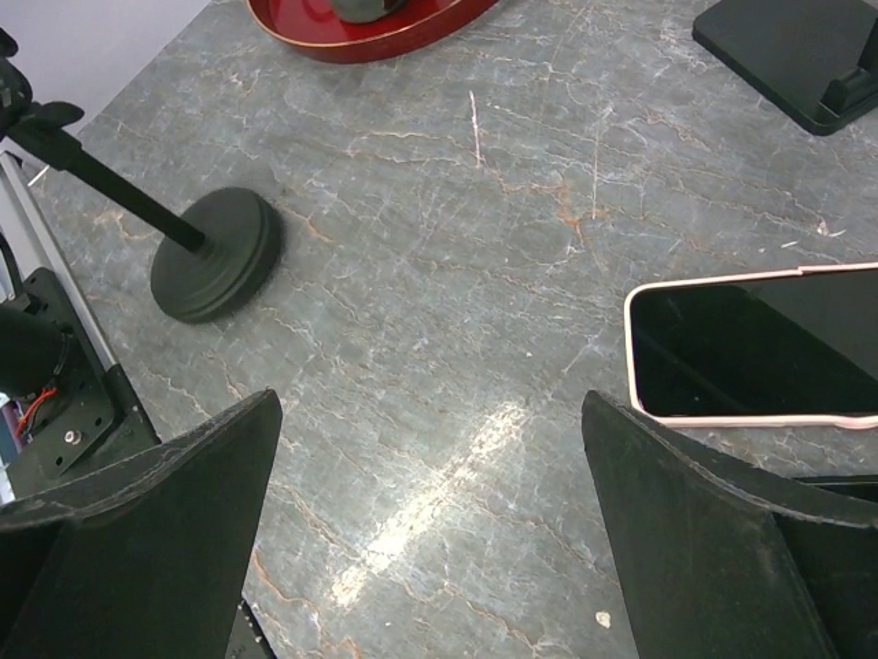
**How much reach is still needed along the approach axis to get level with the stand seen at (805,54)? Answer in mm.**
approx. 235 millimetres

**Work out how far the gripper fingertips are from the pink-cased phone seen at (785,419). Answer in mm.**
approx. 187 millimetres

